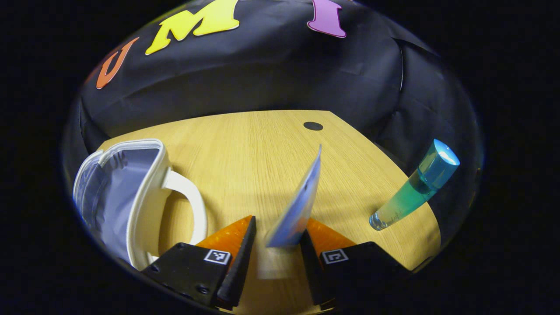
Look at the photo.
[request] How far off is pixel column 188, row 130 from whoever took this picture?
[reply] Around 29.8 cm
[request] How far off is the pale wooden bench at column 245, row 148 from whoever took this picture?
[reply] Around 24.6 cm
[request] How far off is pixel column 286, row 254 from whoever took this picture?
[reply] Around 11.1 cm
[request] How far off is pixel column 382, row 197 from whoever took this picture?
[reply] Around 16.6 cm
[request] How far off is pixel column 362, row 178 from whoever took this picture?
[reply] Around 19.8 cm
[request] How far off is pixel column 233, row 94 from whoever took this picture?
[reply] Around 35.2 cm
